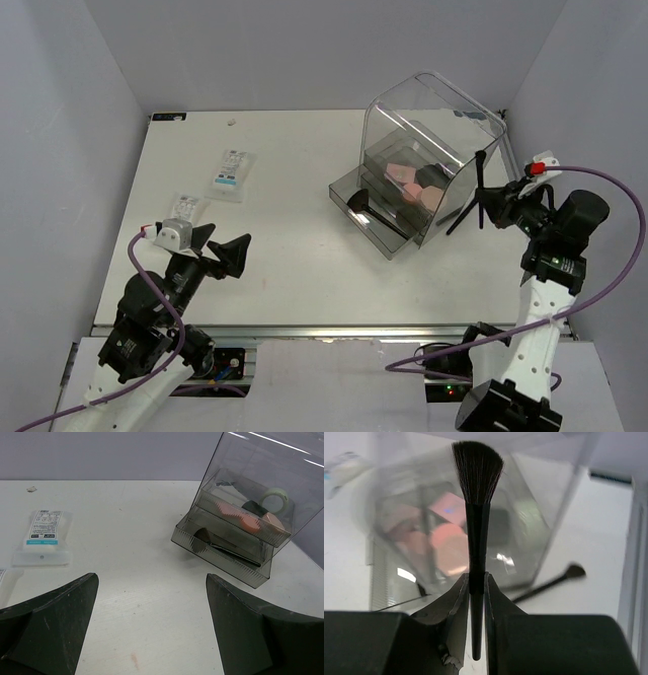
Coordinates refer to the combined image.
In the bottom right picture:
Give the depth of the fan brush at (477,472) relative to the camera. Estimated at 10.7 cm.
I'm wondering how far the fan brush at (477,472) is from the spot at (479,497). The distance is about 1.3 cm.
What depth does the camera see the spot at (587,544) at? Around 45.8 cm.
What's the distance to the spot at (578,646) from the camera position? Depth: 3.1 cm.
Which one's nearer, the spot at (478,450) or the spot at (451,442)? The closer one is the spot at (478,450).
